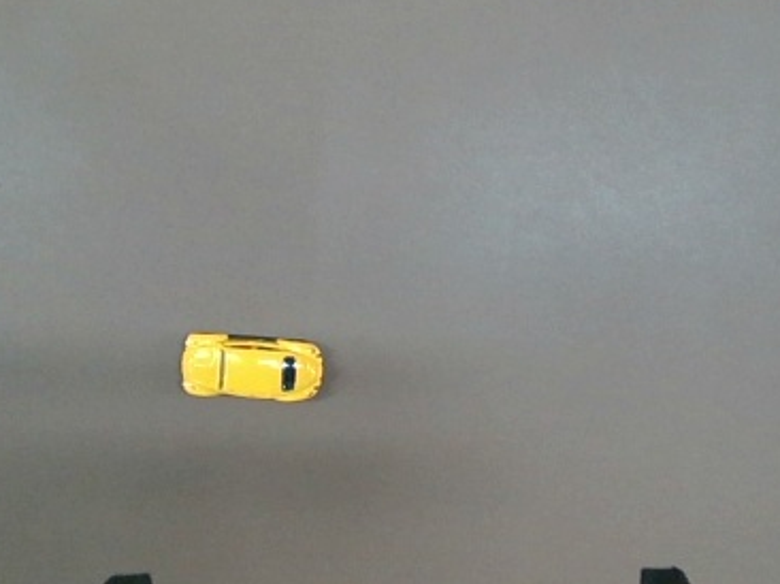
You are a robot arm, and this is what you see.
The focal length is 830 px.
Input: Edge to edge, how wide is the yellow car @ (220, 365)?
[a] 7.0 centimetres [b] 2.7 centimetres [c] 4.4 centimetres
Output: [c]
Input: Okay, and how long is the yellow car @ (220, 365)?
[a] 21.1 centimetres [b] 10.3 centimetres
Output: [b]
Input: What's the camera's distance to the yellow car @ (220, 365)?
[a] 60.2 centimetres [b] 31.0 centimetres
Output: [a]
